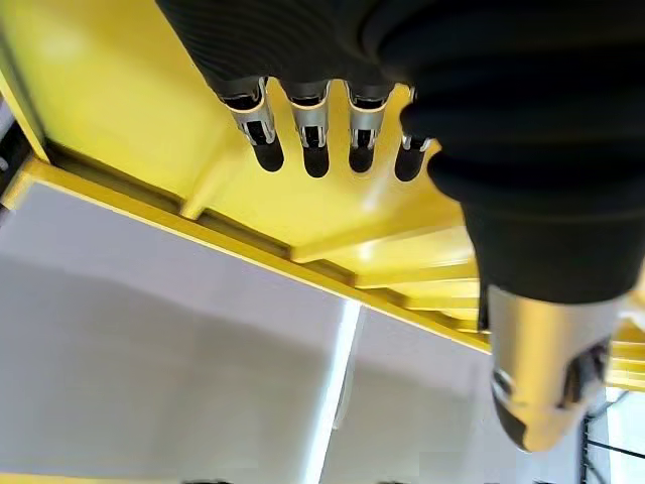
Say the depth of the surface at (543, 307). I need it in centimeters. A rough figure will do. ~8 centimeters.
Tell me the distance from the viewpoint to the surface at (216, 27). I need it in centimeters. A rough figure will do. ~7 centimeters.
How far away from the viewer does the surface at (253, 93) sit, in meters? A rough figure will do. ~0.11 meters.
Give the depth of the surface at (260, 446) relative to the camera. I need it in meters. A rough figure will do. ~0.83 meters.
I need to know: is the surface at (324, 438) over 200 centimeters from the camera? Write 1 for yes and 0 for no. 0
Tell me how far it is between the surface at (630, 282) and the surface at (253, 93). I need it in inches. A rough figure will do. ~5 inches.
